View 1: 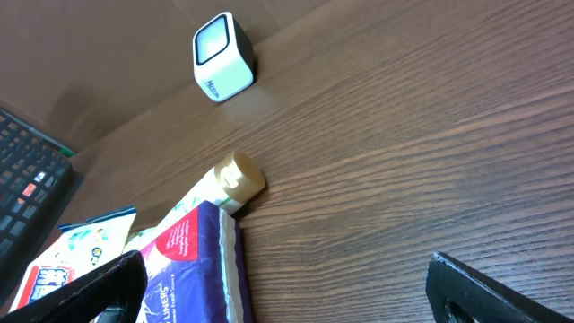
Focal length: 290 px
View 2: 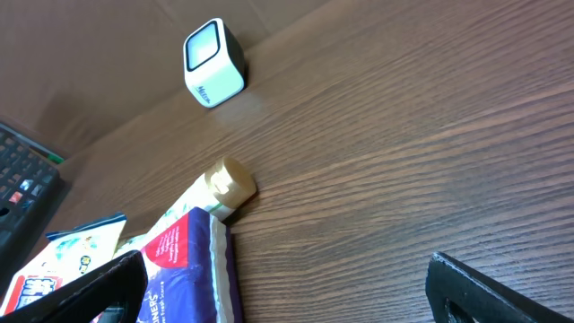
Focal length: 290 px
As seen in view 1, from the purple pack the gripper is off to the right.
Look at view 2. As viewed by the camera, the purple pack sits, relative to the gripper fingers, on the left.
